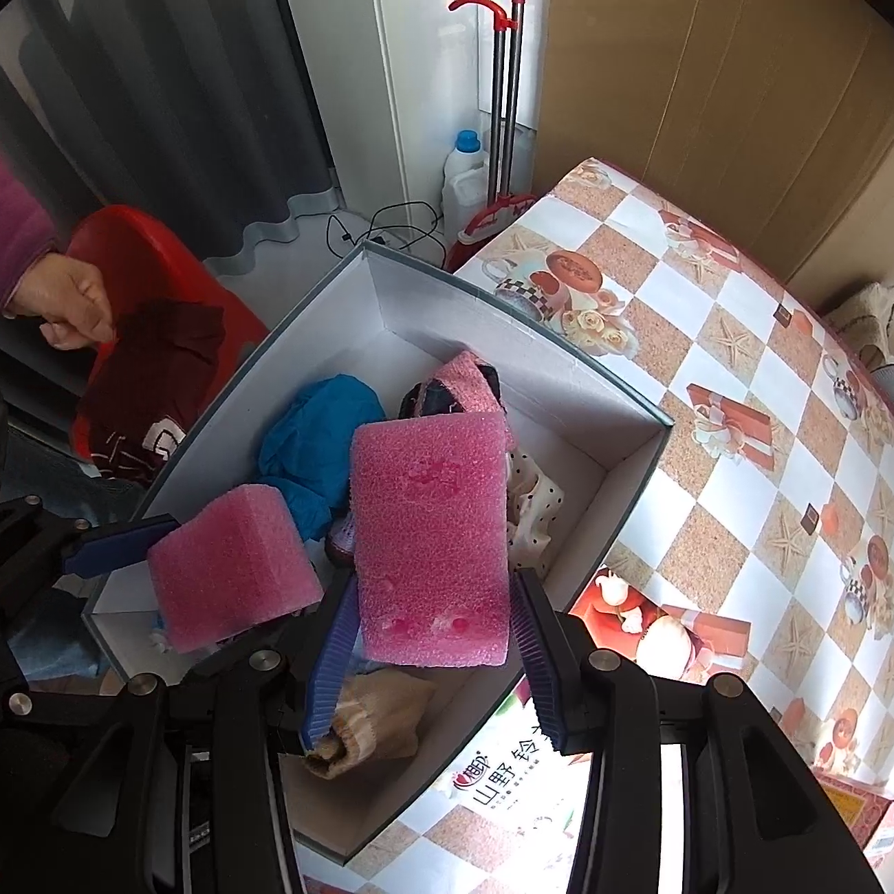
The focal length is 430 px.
Prompt: For my lab report, what is the width of the pink foam block near (x=429, y=479)? In millimeters, please. Roughly is fine. Return JSON.
Response: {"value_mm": 41}

Prompt: Can you measure the white cardboard box near (x=387, y=318) to the pink foam block near (x=429, y=479)? In millimeters, please. Roughly is fine. Return JSON.
Response: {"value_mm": 220}

Prompt: How long is the pink foam block near (x=429, y=479) from one end to the other? In millimeters, please. Roughly is fine. Return JSON.
Response: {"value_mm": 69}

